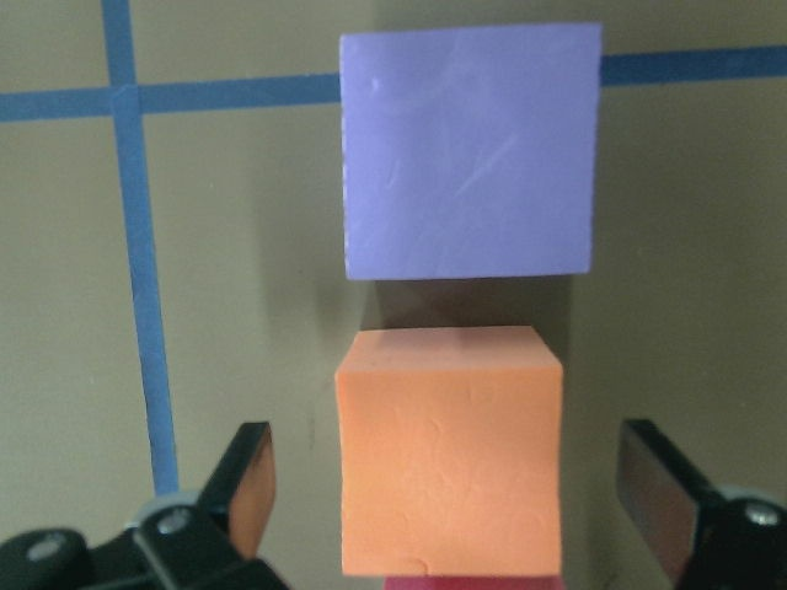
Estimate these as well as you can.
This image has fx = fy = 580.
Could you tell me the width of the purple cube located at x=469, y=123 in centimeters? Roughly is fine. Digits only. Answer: 6
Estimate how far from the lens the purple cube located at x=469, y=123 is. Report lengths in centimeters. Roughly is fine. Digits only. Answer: 14
